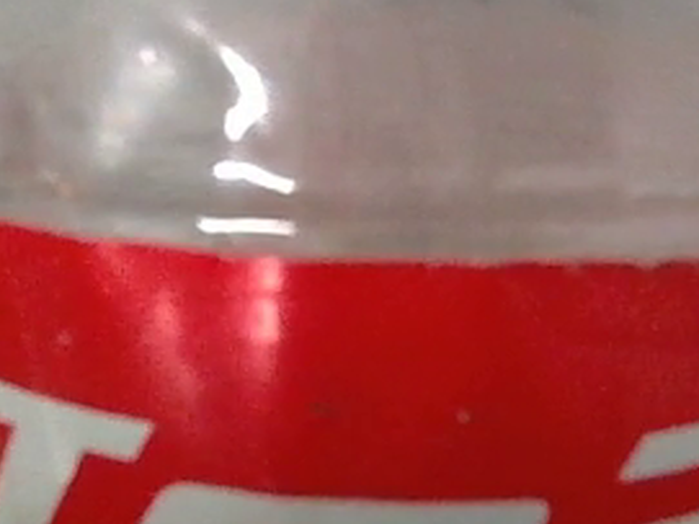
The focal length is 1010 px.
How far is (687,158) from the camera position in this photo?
132mm

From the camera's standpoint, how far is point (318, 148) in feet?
0.42

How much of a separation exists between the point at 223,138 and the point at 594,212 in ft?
0.16

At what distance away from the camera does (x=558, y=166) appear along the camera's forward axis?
0.13m

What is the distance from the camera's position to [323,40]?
12.5cm

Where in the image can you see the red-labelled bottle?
[411, 494]

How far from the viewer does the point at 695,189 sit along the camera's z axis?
13.3cm

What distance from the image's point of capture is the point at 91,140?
13.1 centimetres

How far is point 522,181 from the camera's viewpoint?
0.429 ft

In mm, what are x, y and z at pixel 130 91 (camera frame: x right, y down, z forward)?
(-28, -22, 128)

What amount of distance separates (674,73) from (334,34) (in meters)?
0.04

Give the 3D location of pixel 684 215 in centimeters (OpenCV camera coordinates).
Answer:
(4.5, -0.6, 13.4)

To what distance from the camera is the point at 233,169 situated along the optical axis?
0.423ft

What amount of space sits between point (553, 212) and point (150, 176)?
0.05 metres
